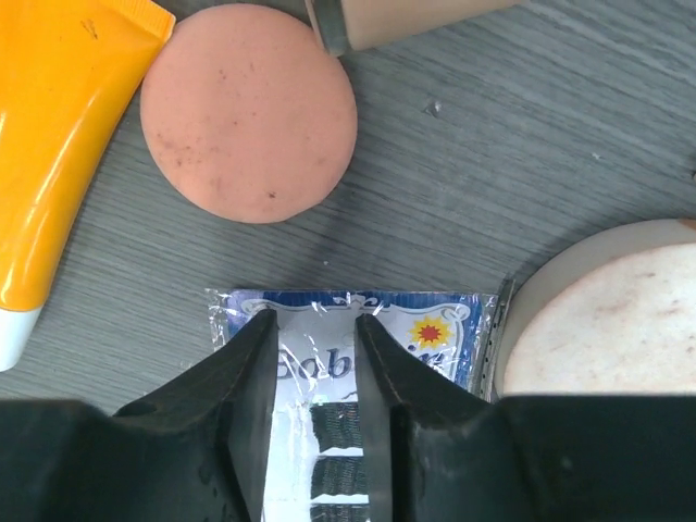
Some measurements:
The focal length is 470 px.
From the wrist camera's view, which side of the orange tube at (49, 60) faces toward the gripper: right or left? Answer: right
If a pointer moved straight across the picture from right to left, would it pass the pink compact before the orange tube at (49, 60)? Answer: yes
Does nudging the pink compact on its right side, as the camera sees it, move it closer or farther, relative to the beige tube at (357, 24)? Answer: farther
